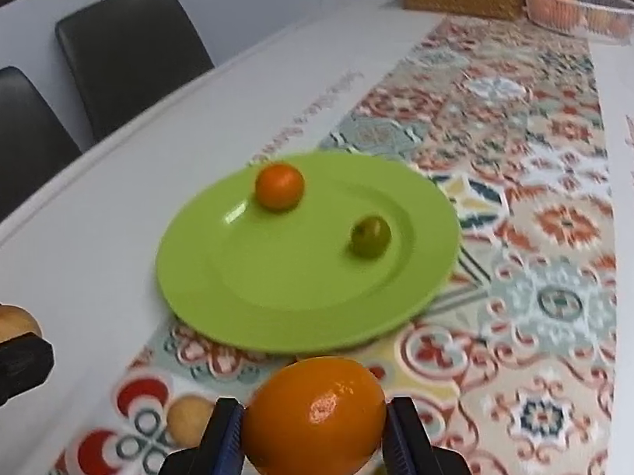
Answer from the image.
| distance the orange near (313, 424) to the green plate near (252, 277) | 24 centimeters |
| the orange near (313, 424) - width | 4 centimeters |
| closer to camera (the green plate vs the tan round fruit near (1, 323)) | the tan round fruit |
| the orange near (313, 424) vs the white basket nearer camera | the orange |
